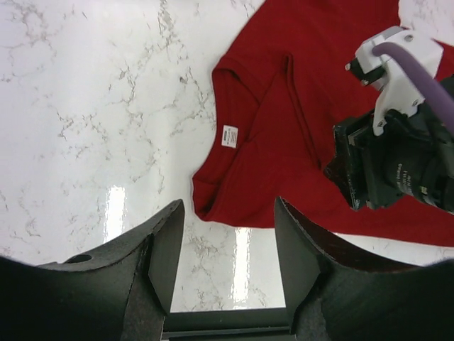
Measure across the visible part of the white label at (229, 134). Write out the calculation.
True size ≈ 2.7 cm
Endpoints: (228, 146), (231, 126)
Size in the image = √((231 − 228)² + (146 − 126)²) = 20 px
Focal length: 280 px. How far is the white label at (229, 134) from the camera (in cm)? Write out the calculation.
Distance = focal length × true size / size in the image = 280 × 2.7 / 20 = 37.8 cm
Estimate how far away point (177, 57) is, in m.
0.351
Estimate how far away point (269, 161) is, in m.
0.361
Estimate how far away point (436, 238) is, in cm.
42.1
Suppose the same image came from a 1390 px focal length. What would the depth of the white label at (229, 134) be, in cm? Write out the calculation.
Distance = focal length × true size / size in the image = 1390 × 2.7 / 20 = 187.7 cm
